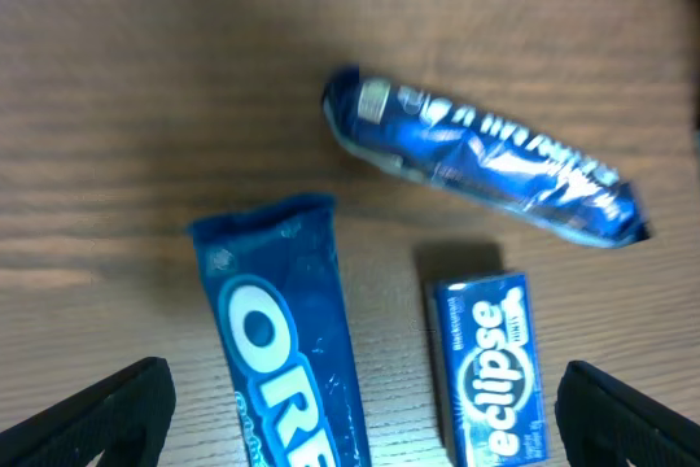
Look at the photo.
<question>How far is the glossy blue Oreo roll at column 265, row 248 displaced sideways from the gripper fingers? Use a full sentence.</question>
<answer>In the left-right direction, the glossy blue Oreo roll at column 265, row 248 is displaced from the claw by 3.2 centimetres to the left.</answer>
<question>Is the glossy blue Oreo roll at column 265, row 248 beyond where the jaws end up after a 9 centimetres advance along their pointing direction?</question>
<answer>no</answer>
